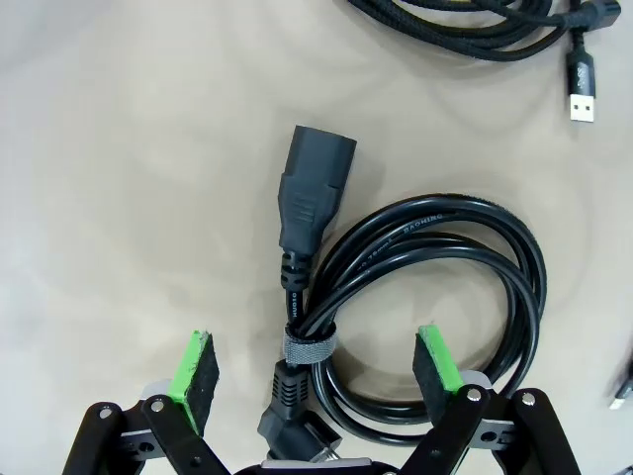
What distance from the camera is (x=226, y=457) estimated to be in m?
0.19

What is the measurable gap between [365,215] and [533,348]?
107mm

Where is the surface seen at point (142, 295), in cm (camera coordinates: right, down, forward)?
(-7.9, 2.4, 15.2)

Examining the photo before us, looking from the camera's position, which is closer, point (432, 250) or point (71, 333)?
point (432, 250)

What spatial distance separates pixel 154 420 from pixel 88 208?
9.9 cm

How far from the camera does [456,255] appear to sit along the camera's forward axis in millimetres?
136

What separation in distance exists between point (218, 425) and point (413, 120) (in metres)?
0.18

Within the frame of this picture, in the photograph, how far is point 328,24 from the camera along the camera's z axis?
0.12 m

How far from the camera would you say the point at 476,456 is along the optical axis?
0.21 m

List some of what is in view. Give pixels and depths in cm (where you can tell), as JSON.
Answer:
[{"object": "power cord", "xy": [436, 297]}, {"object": "strap", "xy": [309, 348], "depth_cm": 13.9}, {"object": "braided coil", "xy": [444, 30], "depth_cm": 11.6}]

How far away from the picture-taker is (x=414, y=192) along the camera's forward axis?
14.2 cm

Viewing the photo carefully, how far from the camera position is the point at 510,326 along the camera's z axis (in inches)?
6.34

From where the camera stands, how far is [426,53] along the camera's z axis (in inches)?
4.85

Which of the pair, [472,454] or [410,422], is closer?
[410,422]

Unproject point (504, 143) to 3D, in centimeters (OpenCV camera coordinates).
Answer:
(8.3, -4.4, 13.7)

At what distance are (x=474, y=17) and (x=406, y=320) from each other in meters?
0.14

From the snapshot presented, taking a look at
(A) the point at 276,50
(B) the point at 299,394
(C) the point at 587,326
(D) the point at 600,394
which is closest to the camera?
(A) the point at 276,50

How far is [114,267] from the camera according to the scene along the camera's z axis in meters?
0.15
